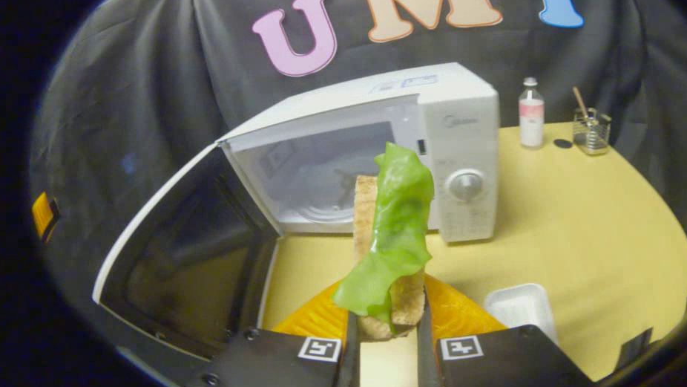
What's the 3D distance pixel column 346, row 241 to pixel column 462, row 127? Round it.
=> My estimate is 30 cm.
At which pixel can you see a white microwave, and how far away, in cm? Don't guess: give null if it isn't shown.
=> column 460, row 125, 22 cm
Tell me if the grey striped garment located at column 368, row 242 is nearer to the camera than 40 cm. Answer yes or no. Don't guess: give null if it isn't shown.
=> null
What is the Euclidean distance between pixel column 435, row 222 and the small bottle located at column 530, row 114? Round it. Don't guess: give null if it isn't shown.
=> They're about 37 cm apart.
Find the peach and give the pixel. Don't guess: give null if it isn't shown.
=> null
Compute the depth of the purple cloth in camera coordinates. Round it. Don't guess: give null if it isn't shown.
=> null
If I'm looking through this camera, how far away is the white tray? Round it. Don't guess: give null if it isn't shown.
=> Roughly 21 cm.
